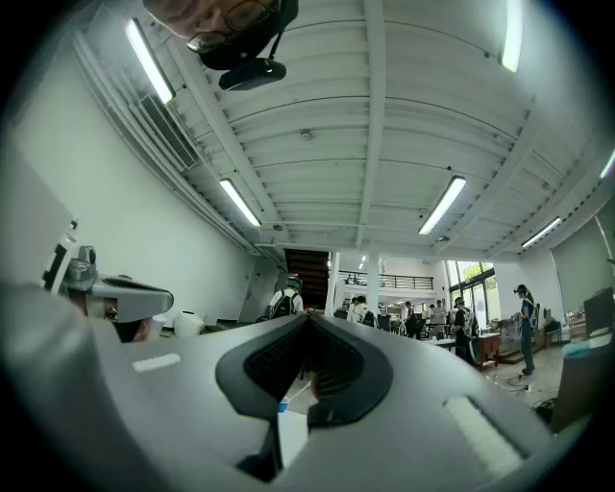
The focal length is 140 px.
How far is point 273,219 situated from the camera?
9.067 feet

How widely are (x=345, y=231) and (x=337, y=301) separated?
2.015 meters

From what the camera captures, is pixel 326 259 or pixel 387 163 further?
pixel 326 259

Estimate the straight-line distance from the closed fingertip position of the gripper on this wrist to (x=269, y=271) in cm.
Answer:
509.3

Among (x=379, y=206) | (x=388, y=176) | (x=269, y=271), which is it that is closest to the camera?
(x=388, y=176)

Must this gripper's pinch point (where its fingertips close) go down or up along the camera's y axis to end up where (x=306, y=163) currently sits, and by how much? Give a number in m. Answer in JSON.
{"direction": "up", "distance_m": 1.067}

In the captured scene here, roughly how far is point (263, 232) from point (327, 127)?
2.769 m

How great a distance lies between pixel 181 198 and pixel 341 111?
281.5 centimetres

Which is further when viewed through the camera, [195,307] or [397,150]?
[195,307]

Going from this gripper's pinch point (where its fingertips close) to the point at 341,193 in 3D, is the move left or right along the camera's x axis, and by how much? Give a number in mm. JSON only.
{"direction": "right", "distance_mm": 478}

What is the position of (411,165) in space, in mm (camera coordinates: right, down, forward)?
(1208, -922, 1389)

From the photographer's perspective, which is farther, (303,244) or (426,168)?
(303,244)

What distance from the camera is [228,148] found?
1433 millimetres

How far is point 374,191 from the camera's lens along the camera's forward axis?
1.894 meters

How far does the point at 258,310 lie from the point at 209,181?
4184 millimetres

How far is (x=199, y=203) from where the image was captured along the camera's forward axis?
2181 mm

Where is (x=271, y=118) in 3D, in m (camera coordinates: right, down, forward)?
(-0.408, -1.324, 1.230)

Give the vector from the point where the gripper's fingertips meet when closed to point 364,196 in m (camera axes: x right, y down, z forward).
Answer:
(0.742, -0.683, 1.721)

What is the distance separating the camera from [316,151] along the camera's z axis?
5.030 feet

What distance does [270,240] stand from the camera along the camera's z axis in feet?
12.259

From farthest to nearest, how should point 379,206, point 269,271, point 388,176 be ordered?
1. point 269,271
2. point 379,206
3. point 388,176

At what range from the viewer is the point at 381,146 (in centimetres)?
130.3

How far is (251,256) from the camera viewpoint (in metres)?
4.365

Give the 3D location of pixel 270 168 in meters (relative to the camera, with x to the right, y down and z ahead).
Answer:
(-0.548, -1.040, 1.849)

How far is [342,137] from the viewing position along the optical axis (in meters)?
1.330

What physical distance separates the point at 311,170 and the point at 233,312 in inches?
158.02

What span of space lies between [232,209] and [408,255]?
3.981 meters
